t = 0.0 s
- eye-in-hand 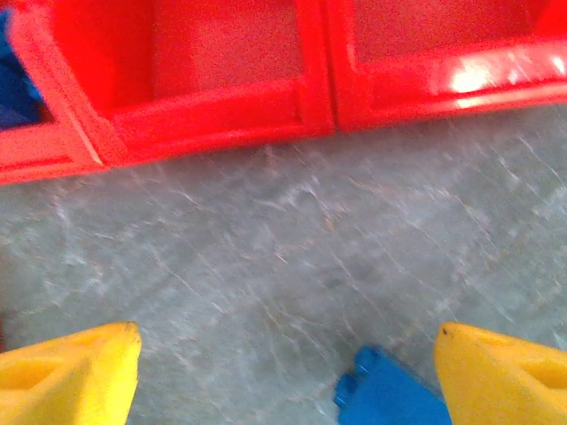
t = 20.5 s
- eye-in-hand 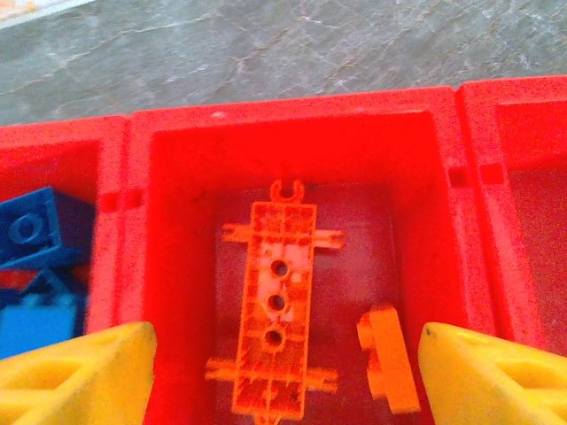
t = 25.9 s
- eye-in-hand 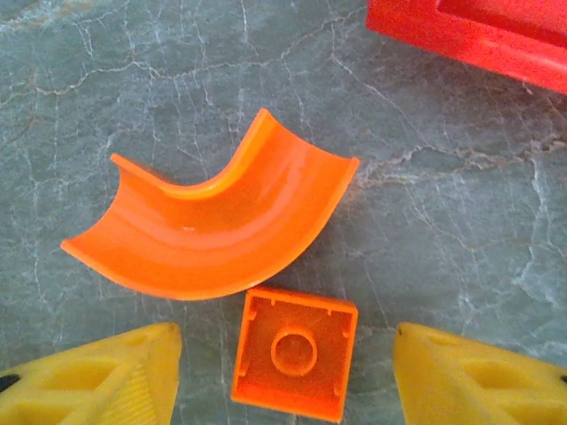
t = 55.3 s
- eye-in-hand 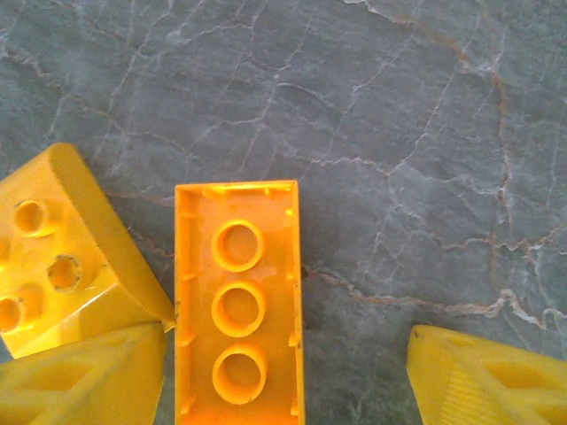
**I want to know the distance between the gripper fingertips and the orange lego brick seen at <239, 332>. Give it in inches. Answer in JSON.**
{"value_in": 0.6}

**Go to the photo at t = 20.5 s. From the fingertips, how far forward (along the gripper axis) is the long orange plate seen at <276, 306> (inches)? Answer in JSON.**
{"value_in": 2.3}

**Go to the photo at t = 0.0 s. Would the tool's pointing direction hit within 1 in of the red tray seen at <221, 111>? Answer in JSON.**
{"value": false}

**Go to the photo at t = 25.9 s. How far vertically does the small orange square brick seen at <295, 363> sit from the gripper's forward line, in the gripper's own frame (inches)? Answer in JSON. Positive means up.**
{"up_in": -0.4}

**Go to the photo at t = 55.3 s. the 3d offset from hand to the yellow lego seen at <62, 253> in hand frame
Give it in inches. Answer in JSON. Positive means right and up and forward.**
{"right_in": -2.1, "up_in": 1.1, "forward_in": 0.0}

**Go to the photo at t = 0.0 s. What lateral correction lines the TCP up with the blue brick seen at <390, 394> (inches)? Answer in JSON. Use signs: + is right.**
{"right_in": 1.6}

